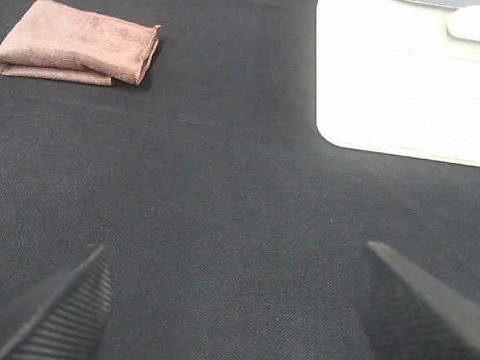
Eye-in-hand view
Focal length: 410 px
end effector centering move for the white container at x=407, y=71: Right 14.6 cm and up 2.2 cm.
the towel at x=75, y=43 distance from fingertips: 38.8 cm.
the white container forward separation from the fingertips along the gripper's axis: 24.1 cm.
